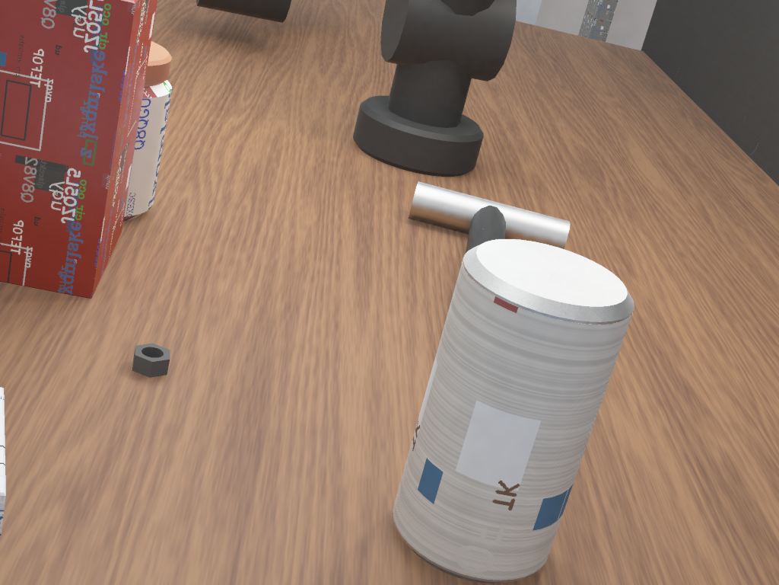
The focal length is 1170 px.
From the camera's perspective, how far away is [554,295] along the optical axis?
0.41 meters

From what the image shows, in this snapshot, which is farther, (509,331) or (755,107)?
(755,107)

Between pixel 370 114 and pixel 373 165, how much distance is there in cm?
4.4

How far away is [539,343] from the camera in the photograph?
0.41 meters

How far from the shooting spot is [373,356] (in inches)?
24.25

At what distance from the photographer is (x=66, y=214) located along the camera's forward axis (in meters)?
0.58

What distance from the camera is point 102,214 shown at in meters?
0.58

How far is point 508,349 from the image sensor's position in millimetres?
416

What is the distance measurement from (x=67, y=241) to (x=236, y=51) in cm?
61.6

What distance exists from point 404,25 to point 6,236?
1.328 feet

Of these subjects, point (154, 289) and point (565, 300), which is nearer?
point (565, 300)

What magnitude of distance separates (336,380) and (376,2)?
3.690ft

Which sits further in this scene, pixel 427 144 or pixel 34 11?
pixel 427 144

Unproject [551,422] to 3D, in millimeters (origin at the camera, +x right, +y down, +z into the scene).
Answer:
(59, 47, 426)

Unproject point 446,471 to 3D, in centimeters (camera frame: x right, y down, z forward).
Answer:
(2.1, 6.8, 44.2)

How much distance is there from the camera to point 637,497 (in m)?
0.55

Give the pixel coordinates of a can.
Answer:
[509,408]

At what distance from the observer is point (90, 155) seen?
569 mm
